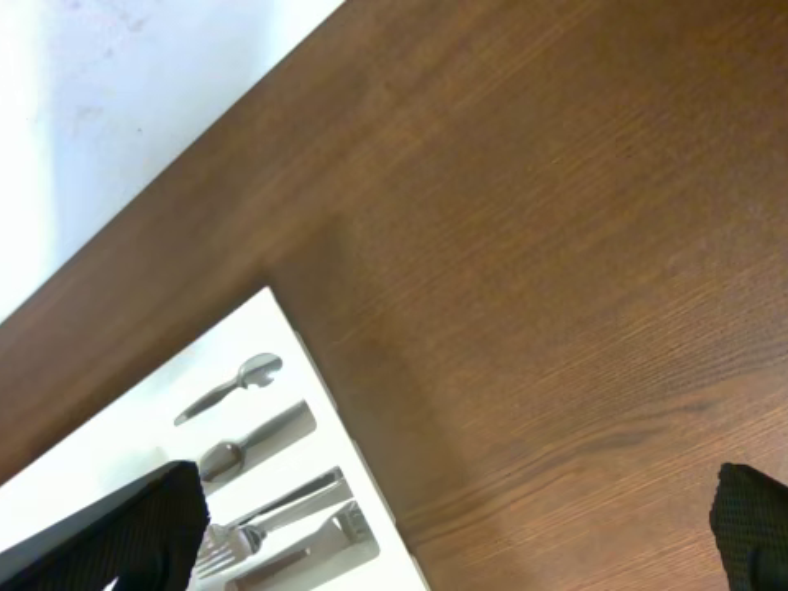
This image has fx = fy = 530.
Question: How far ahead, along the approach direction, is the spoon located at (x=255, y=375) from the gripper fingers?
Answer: About 320 millimeters

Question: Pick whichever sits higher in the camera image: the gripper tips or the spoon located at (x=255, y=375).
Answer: The spoon located at (x=255, y=375)

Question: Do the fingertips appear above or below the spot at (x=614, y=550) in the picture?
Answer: Above

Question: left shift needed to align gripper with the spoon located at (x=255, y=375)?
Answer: Yep

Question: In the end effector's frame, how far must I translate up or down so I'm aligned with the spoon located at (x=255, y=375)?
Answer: Down: 187 millimeters

